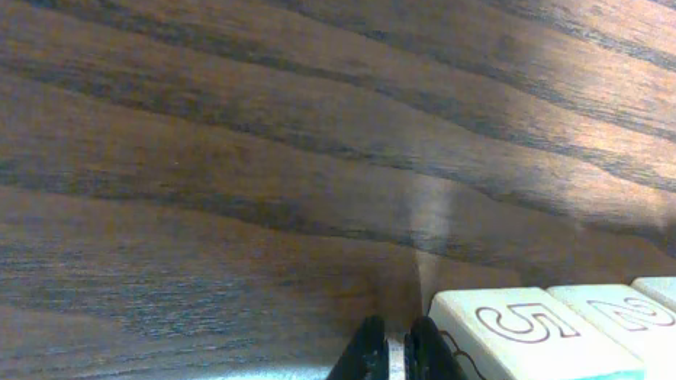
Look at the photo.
For the spot at pixel (47, 364) versus the spot at pixel (634, 180), the deeper object is the spot at pixel (634, 180).
In this image, the depth of the spot at pixel (521, 270) is roughly 0.103 m.
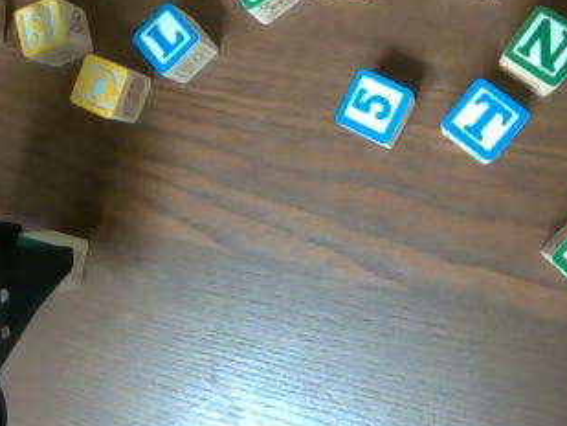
For the spot at pixel (516, 61) versus the spot at pixel (312, 215), the deeper object is the spot at pixel (312, 215).
In this image, the depth of the spot at pixel (487, 265) is roughly 0.313 m.
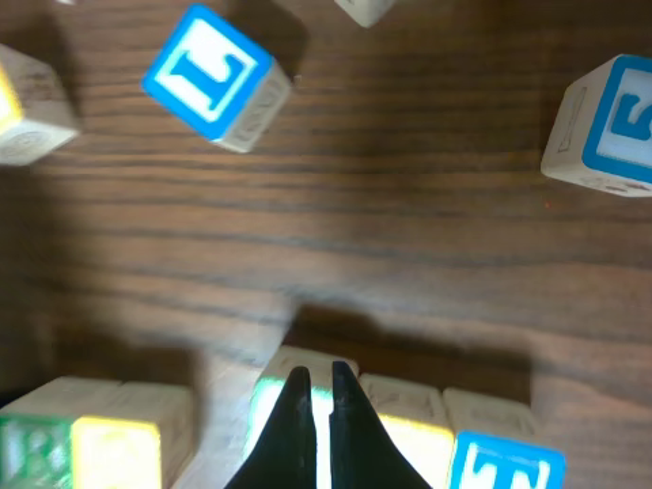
In this image, the depth of the spot at pixel (288, 303) is roughly 0.162 m.
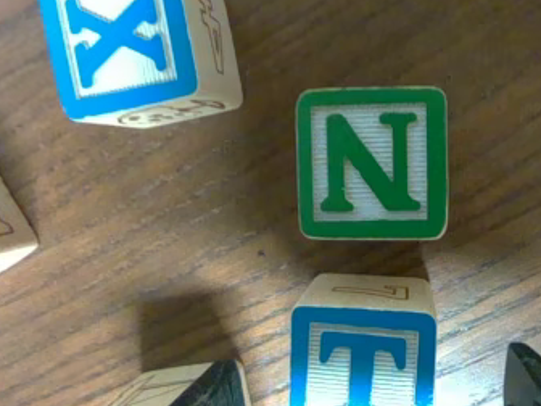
In this image, the depth of the spot at pixel (168, 103) is roughly 0.116 m.
